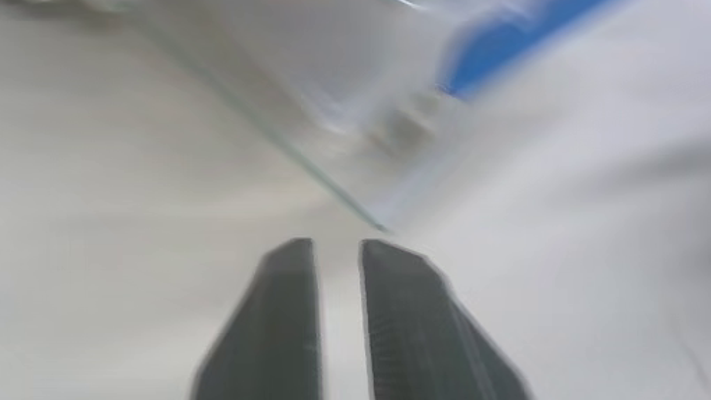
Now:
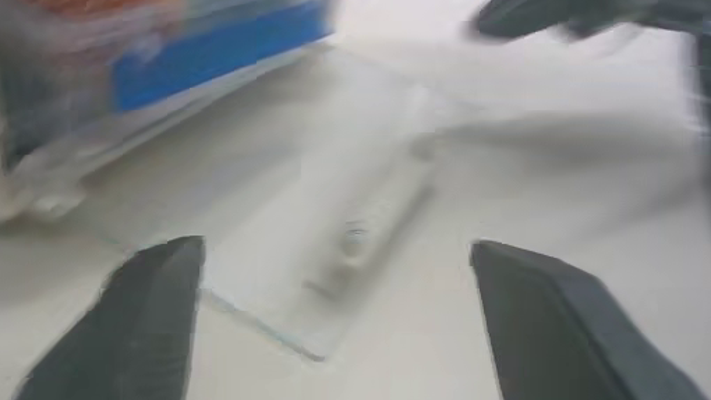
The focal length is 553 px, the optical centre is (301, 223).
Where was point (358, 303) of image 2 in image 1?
[440, 166]
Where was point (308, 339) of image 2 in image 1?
[382, 197]
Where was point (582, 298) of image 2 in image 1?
on the gripper
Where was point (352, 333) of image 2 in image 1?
[428, 199]
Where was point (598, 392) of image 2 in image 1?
on the gripper
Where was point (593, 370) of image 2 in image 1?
on the gripper
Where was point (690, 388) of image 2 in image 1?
on the gripper
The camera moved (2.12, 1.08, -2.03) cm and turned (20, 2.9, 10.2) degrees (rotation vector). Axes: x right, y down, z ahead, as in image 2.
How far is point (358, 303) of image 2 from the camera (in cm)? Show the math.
Match in image 1: (440, 166)
Lens distortion: small
With the camera's turn undone = (440, 166) rotated by (-20, -2.9, -10.2) degrees = (418, 339)
Shift in x = 418 − 358 = 60 px
Pixels from centre = 418 − 301 = 117 px
Depth = (focal length × move right − pixels from centre × move ahead) ÷ shift = (553 × 2.12 − 117 × (-2.03)) ÷ 60 = (1172.36 − (-237.51)) ÷ 60 = 1409.87 ÷ 60 = 23.5 cm
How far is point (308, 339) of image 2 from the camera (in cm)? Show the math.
Match in image 1: (382, 197)
Lens distortion: small
With the camera's turn undone = (382, 197) rotated by (-20, -2.9, -10.2) degrees = (368, 382)
Shift in x = 368 − 308 = 60 px
Pixels from centre = 368 − 301 = 67 px
Depth = (focal length × move right − pixels from centre × move ahead) ÷ shift = (553 × 2.12 − 67 × (-2.03)) ÷ 60 = (1172.36 − (-136.01)) ÷ 60 = 1308.37 ÷ 60 = 21.8 cm
